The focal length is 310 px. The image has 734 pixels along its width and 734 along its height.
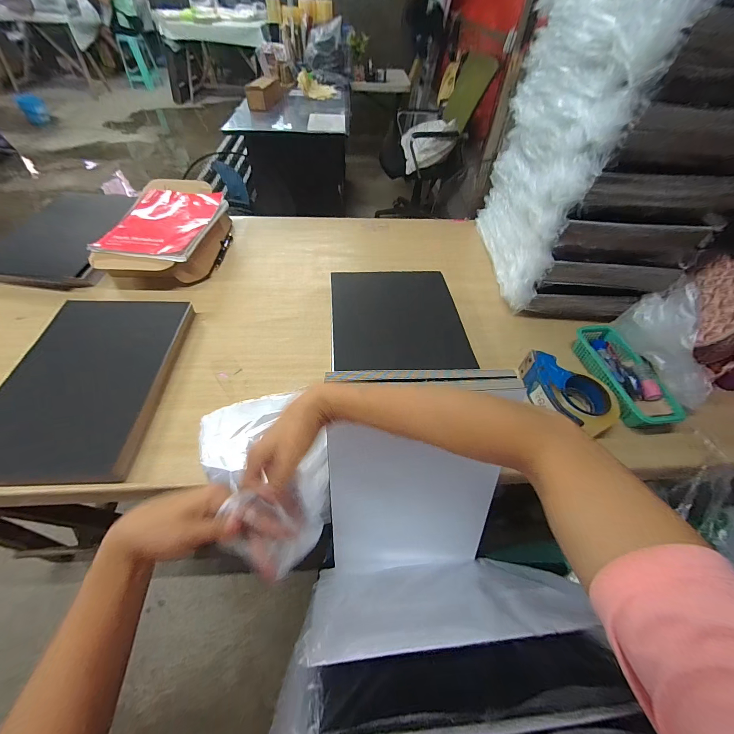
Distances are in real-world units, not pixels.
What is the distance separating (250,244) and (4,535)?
108.2 cm

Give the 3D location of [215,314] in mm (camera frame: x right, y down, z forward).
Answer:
(-353, -121, 727)

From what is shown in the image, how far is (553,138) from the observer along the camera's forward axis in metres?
0.60

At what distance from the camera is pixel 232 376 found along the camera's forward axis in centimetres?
62.9

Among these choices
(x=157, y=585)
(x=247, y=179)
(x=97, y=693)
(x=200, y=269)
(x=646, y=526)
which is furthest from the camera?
(x=247, y=179)

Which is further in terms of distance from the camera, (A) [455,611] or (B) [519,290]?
(B) [519,290]

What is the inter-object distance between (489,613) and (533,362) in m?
0.46

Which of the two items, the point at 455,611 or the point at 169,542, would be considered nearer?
the point at 169,542

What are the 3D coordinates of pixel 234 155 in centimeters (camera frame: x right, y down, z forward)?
(-92.6, -148.2, 218.7)

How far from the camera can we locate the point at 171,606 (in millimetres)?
1131

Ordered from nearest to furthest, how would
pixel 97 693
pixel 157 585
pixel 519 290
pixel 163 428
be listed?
1. pixel 97 693
2. pixel 163 428
3. pixel 519 290
4. pixel 157 585

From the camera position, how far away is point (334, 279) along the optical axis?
68.8cm

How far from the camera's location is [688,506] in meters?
0.53

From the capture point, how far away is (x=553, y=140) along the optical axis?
0.61 metres

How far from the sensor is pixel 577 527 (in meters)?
0.23

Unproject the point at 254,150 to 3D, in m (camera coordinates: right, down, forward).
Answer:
(-0.776, -1.488, 2.149)

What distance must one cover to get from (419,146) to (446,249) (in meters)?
1.97

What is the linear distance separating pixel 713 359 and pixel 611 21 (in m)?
0.64

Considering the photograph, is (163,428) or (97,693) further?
(163,428)

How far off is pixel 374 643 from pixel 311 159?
2587mm

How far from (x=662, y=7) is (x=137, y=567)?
820mm

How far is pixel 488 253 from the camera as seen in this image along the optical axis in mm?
929

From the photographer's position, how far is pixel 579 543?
230 mm
